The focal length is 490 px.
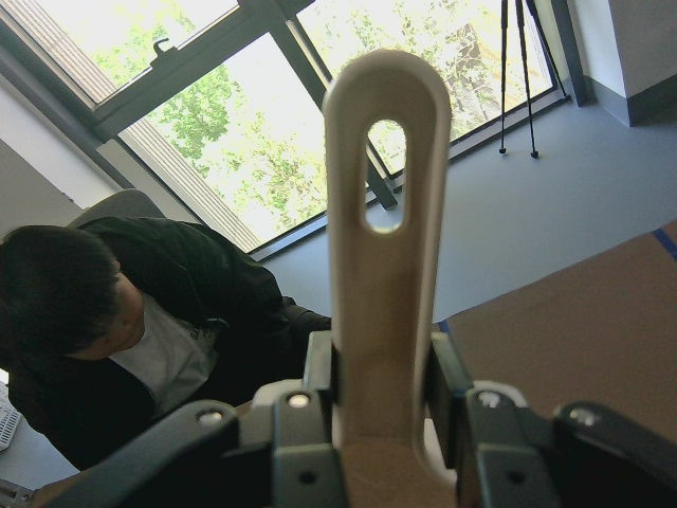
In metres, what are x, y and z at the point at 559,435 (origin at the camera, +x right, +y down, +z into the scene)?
(0.044, 0.037, 0.100)

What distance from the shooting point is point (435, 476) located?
157 mm

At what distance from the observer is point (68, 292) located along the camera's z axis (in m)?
0.624

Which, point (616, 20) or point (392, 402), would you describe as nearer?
point (392, 402)

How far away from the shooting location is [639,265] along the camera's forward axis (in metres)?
0.469

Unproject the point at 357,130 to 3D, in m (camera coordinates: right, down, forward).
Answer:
(0.003, -0.029, 0.115)

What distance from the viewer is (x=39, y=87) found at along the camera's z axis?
1.964 m

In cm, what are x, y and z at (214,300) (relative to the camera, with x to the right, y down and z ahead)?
(-22.6, 8.3, 85.8)

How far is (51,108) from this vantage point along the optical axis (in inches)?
77.02

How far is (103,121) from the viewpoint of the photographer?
2.075 meters

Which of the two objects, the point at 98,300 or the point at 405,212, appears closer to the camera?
the point at 405,212

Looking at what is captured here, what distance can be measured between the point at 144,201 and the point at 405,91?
1.146m

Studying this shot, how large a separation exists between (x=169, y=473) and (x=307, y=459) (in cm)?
2.5

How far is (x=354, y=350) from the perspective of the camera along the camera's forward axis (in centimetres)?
14.0

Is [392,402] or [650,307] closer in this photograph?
[392,402]

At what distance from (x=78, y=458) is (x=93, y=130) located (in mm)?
1669

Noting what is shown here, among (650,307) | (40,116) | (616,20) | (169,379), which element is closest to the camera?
(650,307)

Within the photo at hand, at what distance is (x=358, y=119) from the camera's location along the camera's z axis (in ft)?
0.374

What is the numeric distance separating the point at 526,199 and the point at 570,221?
0.232 m

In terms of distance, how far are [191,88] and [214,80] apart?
0.366 ft

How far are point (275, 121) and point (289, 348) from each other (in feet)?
5.057

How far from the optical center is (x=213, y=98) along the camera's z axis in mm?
2155

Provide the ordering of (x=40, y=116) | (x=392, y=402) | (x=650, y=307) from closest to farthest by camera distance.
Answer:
(x=392, y=402)
(x=650, y=307)
(x=40, y=116)
